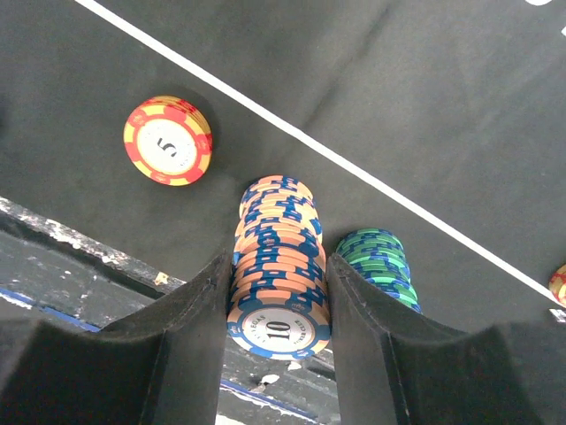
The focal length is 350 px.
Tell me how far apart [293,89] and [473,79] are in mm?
78

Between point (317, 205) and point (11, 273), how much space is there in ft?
0.751

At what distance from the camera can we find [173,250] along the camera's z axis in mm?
219

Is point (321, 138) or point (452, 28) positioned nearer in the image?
point (452, 28)

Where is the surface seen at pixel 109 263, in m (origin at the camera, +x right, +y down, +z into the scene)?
(-0.127, 0.034, 0.251)

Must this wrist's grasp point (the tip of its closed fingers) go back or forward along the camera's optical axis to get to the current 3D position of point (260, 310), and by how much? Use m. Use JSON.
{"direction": "back", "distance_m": 0.027}

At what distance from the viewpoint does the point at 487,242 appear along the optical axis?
0.644ft

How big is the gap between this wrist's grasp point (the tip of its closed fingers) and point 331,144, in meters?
0.063

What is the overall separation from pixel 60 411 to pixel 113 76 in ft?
0.511

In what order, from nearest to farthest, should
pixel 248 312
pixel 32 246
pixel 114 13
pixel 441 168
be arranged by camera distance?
pixel 248 312 → pixel 114 13 → pixel 441 168 → pixel 32 246

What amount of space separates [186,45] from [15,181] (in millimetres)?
133

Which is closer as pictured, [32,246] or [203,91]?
[203,91]

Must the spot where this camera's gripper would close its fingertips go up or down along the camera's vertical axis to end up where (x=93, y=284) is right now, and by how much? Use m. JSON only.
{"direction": "down", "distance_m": 0.030}

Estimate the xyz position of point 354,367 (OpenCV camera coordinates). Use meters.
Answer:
(0.020, 0.042, 0.095)

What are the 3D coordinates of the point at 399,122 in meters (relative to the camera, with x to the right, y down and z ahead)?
(0.054, -0.043, 0.161)

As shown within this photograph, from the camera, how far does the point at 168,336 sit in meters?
0.066

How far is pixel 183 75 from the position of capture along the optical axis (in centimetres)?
15.6

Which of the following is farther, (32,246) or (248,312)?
(32,246)

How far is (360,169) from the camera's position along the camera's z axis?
176 millimetres

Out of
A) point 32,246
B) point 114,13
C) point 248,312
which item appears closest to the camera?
point 248,312

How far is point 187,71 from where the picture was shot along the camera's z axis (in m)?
0.154

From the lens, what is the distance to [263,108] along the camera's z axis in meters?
0.162

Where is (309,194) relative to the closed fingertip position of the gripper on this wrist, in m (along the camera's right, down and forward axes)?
(0.015, -0.031, 0.033)

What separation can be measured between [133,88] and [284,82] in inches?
2.78

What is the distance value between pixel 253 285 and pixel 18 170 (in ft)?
0.529

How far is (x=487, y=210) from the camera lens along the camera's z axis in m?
0.184

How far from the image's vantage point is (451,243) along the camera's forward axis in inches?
7.84
